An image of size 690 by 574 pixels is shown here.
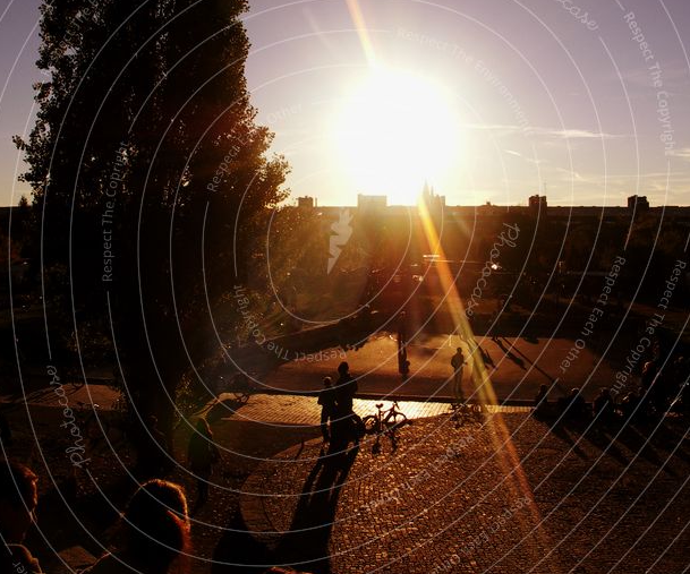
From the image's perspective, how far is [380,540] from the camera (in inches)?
421

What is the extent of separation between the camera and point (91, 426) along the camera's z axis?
18.6m

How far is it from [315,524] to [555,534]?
13.0 ft

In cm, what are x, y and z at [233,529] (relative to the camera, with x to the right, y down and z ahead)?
(-193, 421, 1161)

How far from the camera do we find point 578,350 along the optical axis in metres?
33.6

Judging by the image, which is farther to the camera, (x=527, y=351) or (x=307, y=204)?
(x=527, y=351)

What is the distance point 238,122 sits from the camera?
610 inches

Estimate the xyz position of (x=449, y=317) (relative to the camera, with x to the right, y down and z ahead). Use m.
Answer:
(6.83, 2.00, 43.62)

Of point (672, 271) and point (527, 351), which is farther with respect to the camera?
point (672, 271)

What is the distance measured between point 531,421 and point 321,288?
41.6 m

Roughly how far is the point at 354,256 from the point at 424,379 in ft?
171

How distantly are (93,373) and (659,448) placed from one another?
2017cm

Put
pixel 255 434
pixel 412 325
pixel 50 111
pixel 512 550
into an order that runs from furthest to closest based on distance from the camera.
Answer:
pixel 412 325
pixel 255 434
pixel 50 111
pixel 512 550

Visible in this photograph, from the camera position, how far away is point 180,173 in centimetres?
1453

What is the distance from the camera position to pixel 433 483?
13.4 m

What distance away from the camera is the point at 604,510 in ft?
38.8

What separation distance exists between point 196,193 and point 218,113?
192cm

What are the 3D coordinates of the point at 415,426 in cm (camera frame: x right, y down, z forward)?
(194, 385, 1847)

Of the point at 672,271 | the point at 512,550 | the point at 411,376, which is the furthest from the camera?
the point at 672,271

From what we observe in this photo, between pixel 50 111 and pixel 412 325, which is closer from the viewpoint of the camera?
pixel 50 111

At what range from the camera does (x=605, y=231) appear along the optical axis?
6784 cm

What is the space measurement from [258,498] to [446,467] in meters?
4.19

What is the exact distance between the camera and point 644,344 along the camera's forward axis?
3359cm
